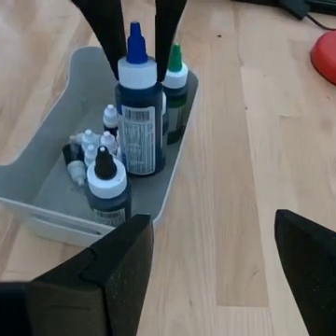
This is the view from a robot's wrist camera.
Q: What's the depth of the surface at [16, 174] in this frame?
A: Roughly 10.5 in.
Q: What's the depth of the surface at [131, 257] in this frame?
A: Roughly 2.9 in.
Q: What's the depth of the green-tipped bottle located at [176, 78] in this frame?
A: Roughly 11.1 in.
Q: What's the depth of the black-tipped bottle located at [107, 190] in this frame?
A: Roughly 8.2 in.
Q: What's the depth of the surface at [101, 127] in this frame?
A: Roughly 14.2 in.
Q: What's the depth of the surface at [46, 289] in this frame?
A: Roughly 1.5 in.
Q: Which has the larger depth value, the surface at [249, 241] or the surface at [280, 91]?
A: The surface at [280, 91].
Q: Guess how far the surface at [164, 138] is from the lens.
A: Roughly 11.3 in.
